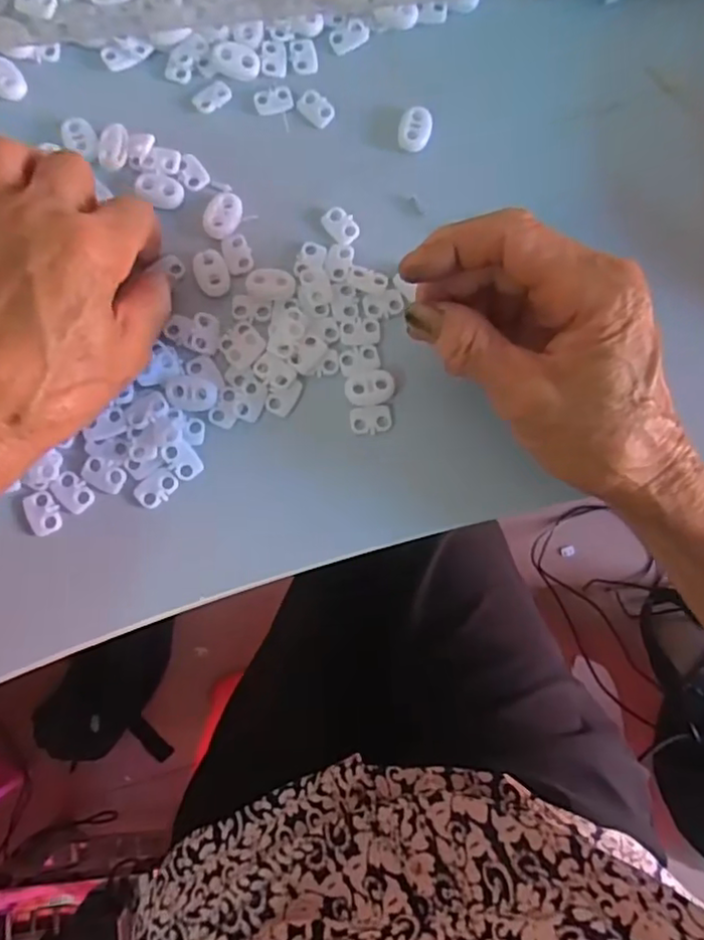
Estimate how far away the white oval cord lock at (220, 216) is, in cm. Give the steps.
Edge pixels: (221, 192), (221, 240)
Real span: about 2.2 cm
Span in pixels = 240 - 192 = 48 px
Focal length: about 640 px
Distance from the camera = focal length * real span / span in pixels = 640 * 2.2 / 48 = 29.3 cm
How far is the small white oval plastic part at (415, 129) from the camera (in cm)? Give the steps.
Edge pixels: (415, 106), (415, 153)
Real span: about 2.3 cm
Span in pixels = 153 - 106 = 47 px
Distance from the camera = focal length * real span / span in pixels = 640 * 2.3 / 47 = 31.3 cm
